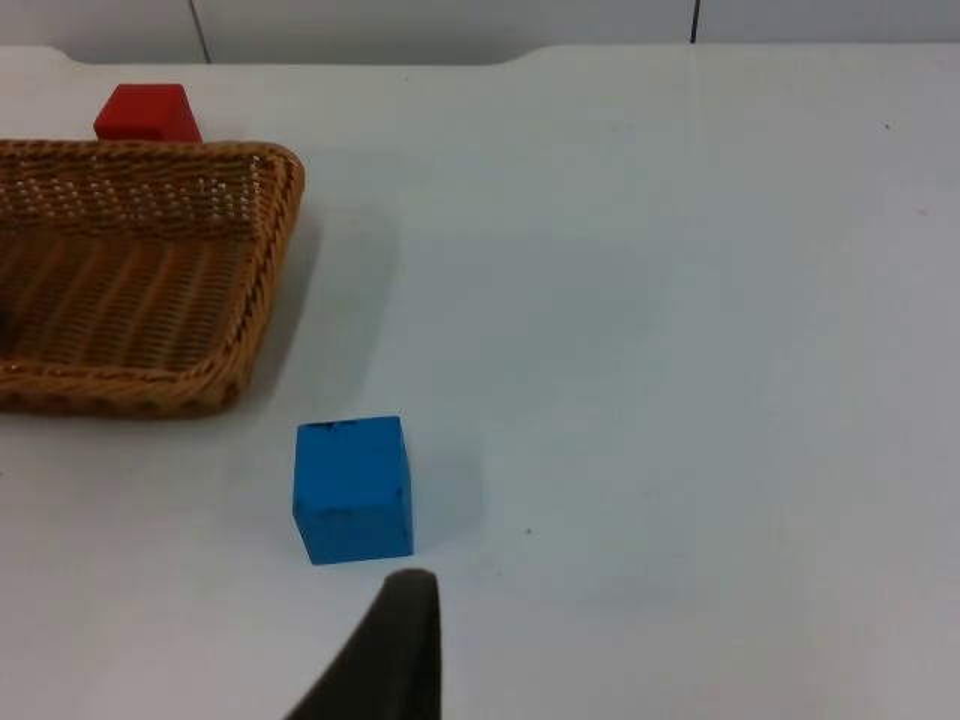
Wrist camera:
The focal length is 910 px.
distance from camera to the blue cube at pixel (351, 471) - 410 millimetres
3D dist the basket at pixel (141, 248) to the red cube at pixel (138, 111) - 107 millimetres
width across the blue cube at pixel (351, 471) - 50 millimetres
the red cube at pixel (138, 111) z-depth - 621 millimetres
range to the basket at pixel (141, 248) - 580 millimetres
